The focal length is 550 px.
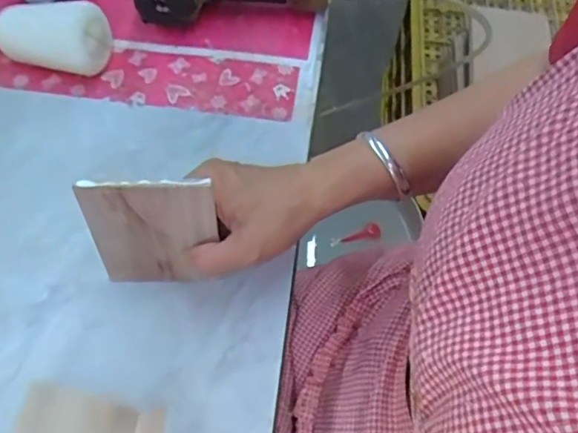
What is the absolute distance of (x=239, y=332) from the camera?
420mm

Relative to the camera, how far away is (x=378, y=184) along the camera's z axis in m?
0.40

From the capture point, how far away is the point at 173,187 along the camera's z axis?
1.152 feet

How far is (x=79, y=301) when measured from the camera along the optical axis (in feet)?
1.39

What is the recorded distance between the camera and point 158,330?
412mm

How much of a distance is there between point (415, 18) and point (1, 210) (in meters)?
0.90

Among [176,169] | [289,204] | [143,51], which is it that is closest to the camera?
[289,204]

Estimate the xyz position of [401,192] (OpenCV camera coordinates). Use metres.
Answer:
(0.083, -0.018, 0.411)

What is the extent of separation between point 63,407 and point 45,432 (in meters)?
0.02

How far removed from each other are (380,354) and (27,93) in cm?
40.0

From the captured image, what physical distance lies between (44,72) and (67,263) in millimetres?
220

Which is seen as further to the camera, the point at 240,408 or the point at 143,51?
the point at 143,51

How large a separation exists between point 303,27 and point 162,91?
166 millimetres

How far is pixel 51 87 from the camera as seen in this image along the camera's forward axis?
54.3 cm

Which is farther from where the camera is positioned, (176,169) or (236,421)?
(176,169)

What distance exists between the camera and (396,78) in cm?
128.3

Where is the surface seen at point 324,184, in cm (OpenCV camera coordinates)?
(2.5, -2.2, 38.9)

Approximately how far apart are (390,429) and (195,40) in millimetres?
414

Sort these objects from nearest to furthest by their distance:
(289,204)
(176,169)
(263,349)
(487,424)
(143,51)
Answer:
(487,424) → (289,204) → (263,349) → (176,169) → (143,51)

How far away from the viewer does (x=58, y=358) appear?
1.309 feet

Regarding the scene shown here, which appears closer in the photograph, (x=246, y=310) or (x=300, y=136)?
(x=246, y=310)

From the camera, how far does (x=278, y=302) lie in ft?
1.41

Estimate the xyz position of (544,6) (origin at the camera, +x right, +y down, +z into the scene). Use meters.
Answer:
(0.550, -0.452, 1.185)
